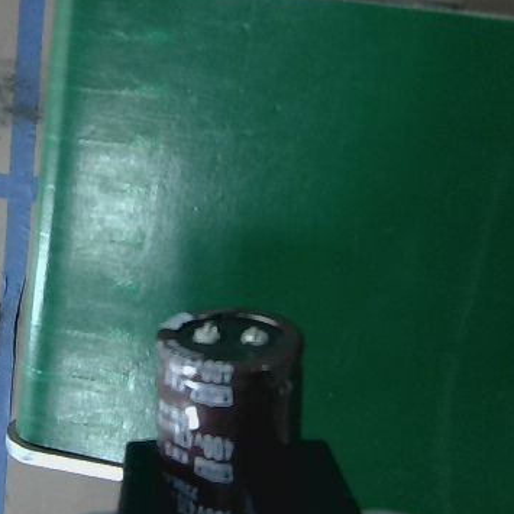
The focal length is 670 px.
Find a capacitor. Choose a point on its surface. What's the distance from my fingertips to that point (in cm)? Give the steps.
Where the fingertips would meet: at (225, 483), depth ≈ 16.0 cm
Capacitor: at (229, 407), depth ≈ 13.0 cm
Ahead = object depth − fingertip depth = 13.0 − 16.0 = -3.0 cm
Right of the fingertips ≈ -0.1 cm
Down from the fingertips ≈ -2.6 cm
Straight-line distance = √(ahead² + right² + down²) = √((-3.0)² + (-0.1)² + (-2.6)²) = 4.0 cm
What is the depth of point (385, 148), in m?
0.189
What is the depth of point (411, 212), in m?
0.191
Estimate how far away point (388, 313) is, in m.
0.198
